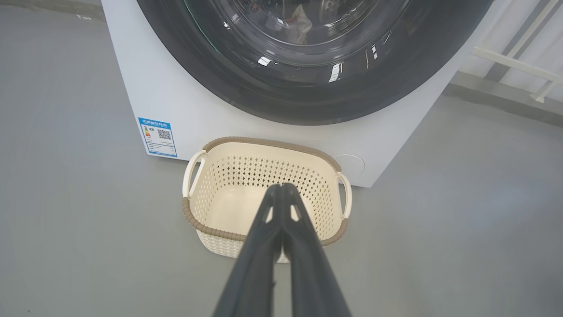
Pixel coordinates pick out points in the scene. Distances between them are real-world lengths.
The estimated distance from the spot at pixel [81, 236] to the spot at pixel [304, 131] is forty-six centimetres.
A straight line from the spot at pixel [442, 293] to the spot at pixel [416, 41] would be forty-eight centimetres long.
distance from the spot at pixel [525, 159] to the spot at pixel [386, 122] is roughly ninety-two centimetres
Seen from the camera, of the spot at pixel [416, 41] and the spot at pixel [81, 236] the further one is the spot at pixel [81, 236].
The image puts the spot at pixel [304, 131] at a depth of forty-eight centimetres.
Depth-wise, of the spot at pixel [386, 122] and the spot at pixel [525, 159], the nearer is the spot at pixel [386, 122].
